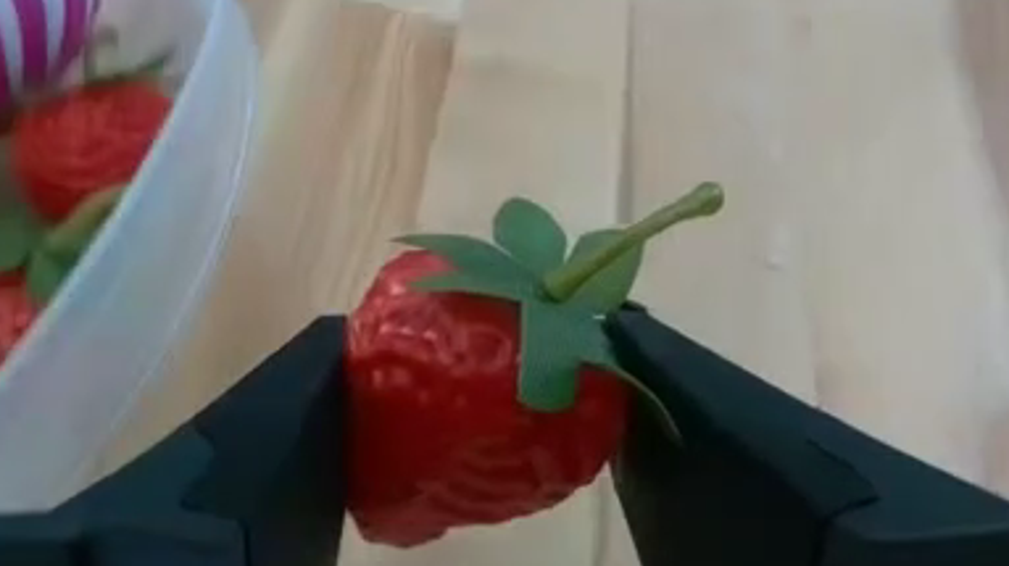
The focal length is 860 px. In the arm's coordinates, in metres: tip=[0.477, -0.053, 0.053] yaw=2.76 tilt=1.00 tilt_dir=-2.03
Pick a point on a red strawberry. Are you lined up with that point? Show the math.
Red strawberry: pixel (483, 409)
Going straight down, the gripper lands at: (472, 349)
Error right in the image ≈ -0.003 m
Error up in the image ≈ -0.016 m
Image right, in the arm's axes = (cos(yaw), sin(yaw)) = (cos(2.76), sin(2.76)) = (-0.928, 0.372)
Image up, in the arm's axes = (-sin(yaw), cos(yaw)) = (-0.372, -0.928)
Move = error right × image right + error up × image up = -0.003 × (-0.928, 0.372) + (-0.016) × (-0.372, -0.928) = (0.009, 0.014) m
New position = tip + move = (0.477, -0.053) + (0.009, 0.014) = (0.486, -0.039) m
Distance to move = √(0.009² + 0.014²) = 0.017 m
Lined up (within 0.02 m)? 0.017 < 0.02, so yes
